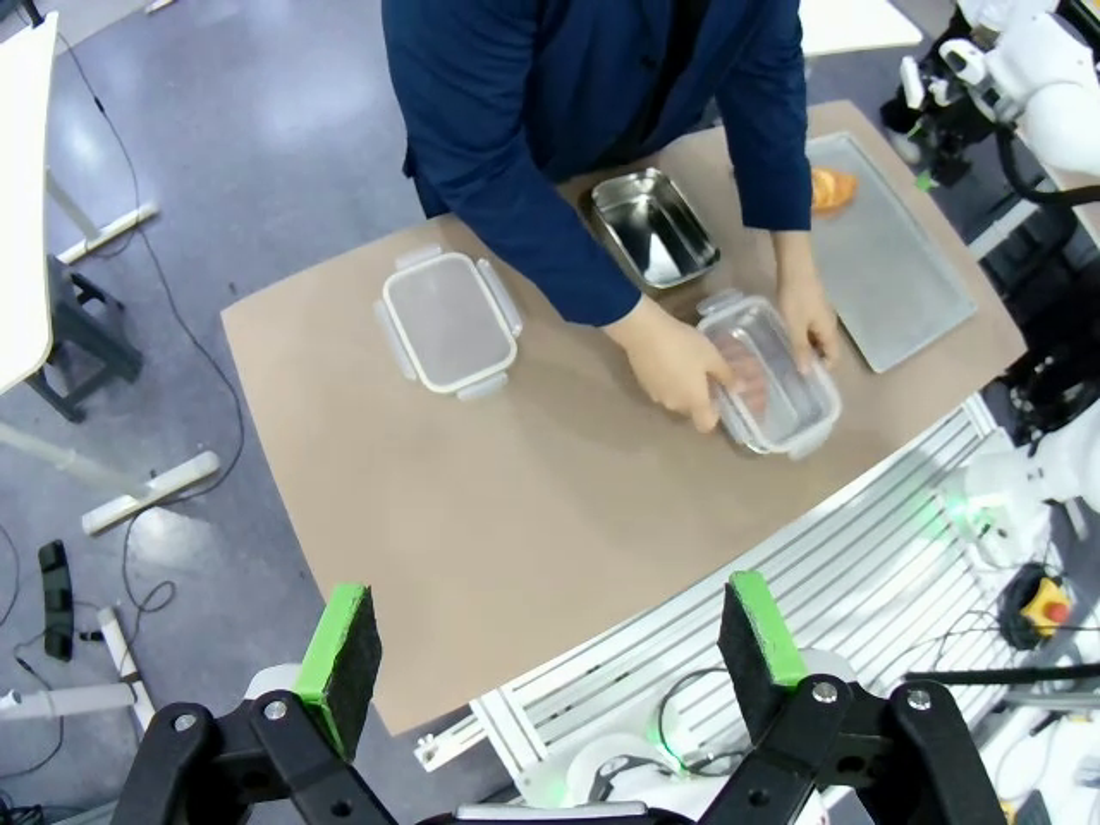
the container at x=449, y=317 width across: 167 mm
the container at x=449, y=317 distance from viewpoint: 794 mm
